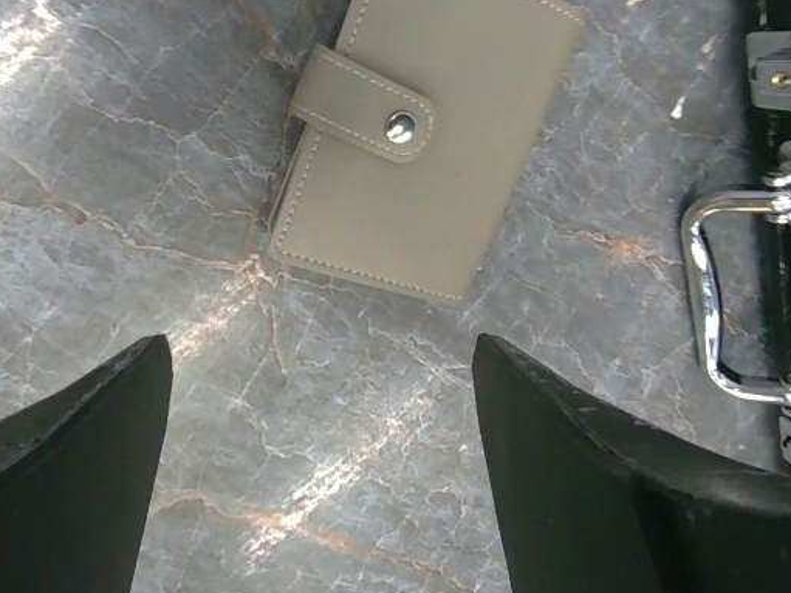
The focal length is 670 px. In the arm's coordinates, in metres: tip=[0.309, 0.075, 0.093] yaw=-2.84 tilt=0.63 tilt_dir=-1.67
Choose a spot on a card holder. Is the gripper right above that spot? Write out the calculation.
Card holder: pixel (421, 101)
Spot straight below the gripper: (254, 254)
Gap right in the image ≈ 0.048 m
Gap up in the image ≈ 0.050 m
Image right, in the arm's axes = (cos(yaw), sin(yaw)) = (cos(-2.84), sin(-2.84)) = (-0.955, -0.297)
Image up, in the arm's axes = (-sin(yaw), cos(yaw)) = (0.297, -0.955)
Move = gap right × image right + gap up × image up = 0.048 × (-0.955, -0.297) + 0.050 × (0.297, -0.955) = (-0.031, -0.062) m
New position = tip + move = (0.309, 0.075) + (-0.031, -0.062) = (0.278, 0.013) m
Length of the move = √((-0.031)² + (-0.062)²) = 0.069 m
Lined up (within 0.02 m)? 0.069 ≥ 0.02, so no
